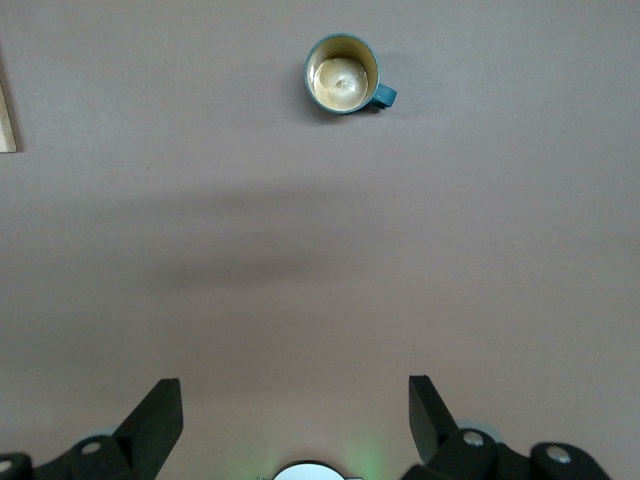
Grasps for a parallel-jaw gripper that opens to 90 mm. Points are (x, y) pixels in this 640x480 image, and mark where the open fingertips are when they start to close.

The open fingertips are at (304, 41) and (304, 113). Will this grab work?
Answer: No

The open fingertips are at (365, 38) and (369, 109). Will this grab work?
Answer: Yes

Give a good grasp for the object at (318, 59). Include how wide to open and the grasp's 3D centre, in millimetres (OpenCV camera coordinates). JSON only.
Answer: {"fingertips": [[361, 35], [364, 109]], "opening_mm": 83, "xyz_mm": [48, -201, 460]}

